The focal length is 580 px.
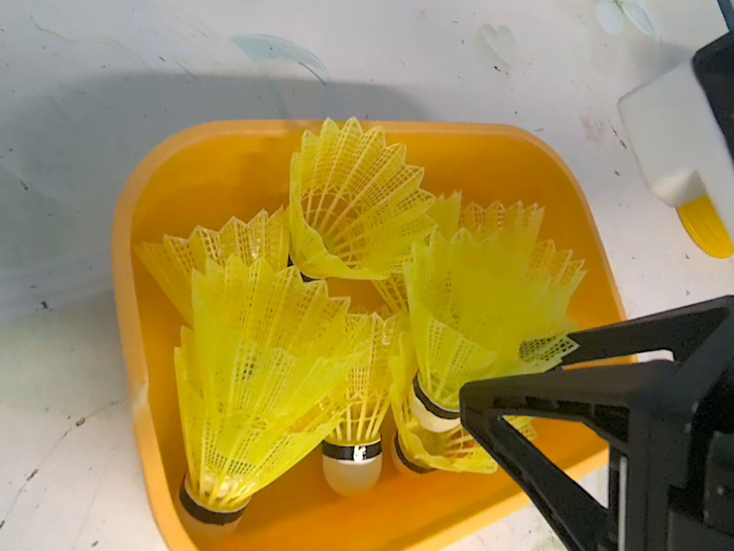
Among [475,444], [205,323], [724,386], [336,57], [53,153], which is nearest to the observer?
[724,386]

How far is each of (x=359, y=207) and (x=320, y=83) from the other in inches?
4.53

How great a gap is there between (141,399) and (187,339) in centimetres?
2.5

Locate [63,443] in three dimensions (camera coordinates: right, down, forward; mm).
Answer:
(-116, 60, 229)

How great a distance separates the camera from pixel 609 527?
159 mm

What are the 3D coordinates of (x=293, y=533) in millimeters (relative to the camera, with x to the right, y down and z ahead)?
(-30, 101, 248)

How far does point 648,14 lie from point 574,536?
0.535 meters

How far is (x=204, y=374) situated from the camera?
19.7cm

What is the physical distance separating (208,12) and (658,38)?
1.476ft

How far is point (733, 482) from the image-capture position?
11.9cm

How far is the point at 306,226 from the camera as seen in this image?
239 mm

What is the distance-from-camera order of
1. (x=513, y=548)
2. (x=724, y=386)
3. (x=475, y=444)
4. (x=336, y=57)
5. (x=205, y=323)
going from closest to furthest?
(x=724, y=386) → (x=205, y=323) → (x=475, y=444) → (x=513, y=548) → (x=336, y=57)

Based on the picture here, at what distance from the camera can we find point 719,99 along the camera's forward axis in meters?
0.114

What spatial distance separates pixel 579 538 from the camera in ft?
0.579

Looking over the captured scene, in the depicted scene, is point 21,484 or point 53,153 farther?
point 53,153

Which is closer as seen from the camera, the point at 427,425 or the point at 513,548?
the point at 427,425

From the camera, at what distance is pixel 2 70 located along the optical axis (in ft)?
0.829

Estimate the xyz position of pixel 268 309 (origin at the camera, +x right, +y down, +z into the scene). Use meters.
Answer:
(-0.036, 0.012, 0.215)

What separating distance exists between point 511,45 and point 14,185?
345 mm

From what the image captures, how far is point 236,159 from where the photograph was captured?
0.233 m

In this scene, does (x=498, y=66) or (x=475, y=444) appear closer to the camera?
(x=475, y=444)

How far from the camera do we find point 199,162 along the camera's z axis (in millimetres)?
222

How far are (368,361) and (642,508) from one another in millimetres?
117
